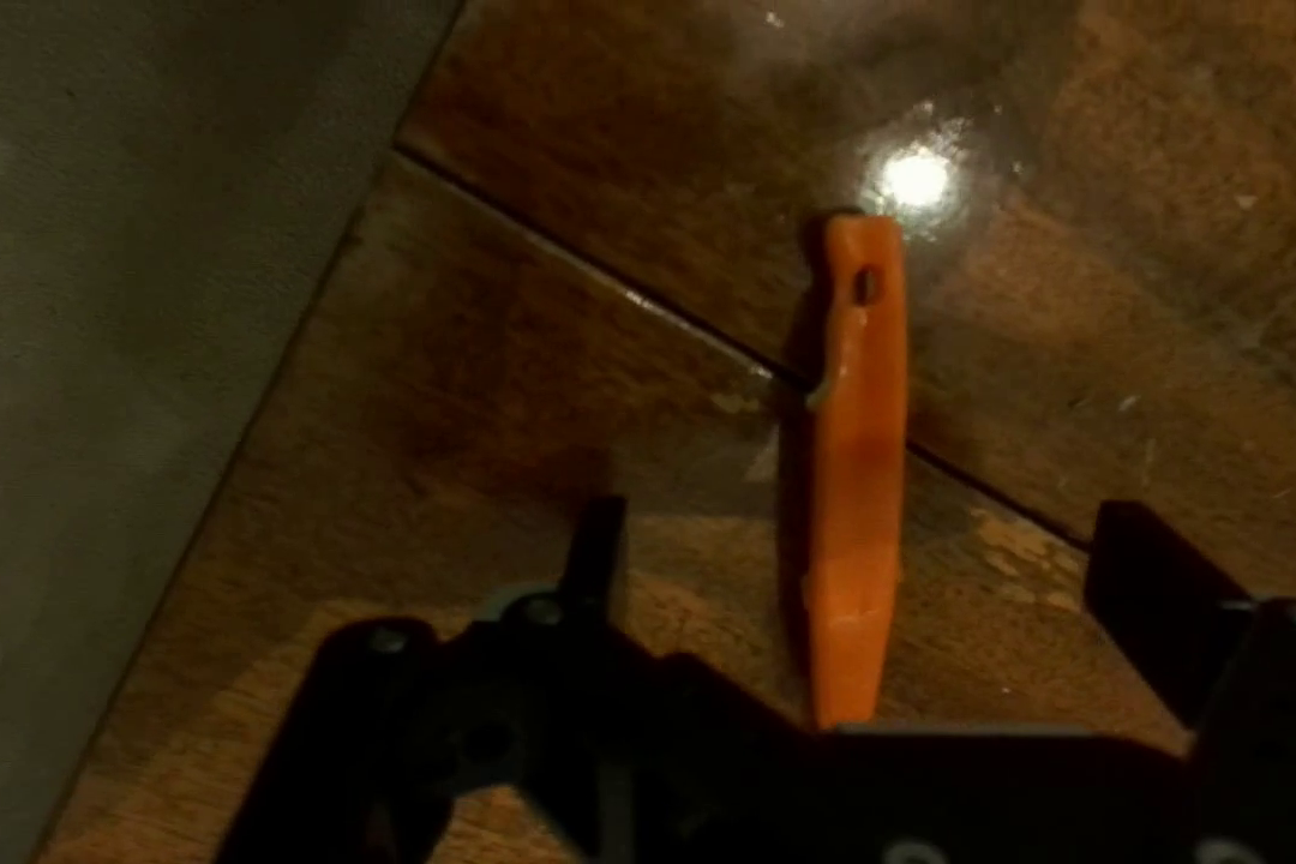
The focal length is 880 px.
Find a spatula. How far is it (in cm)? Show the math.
Location: (861, 485)
Opposite edges: (811, 470), (904, 472)
Span in pixels = √((904 − 811)² + (472 − 470)²) = 93 px
True span ≈ 1.7 cm
Depth = focal length × true span / span in pixels = 880 × 1.7 / 93 = 16.1 cm
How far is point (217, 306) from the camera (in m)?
0.83
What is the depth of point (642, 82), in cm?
14.0
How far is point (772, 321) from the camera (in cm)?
15.9
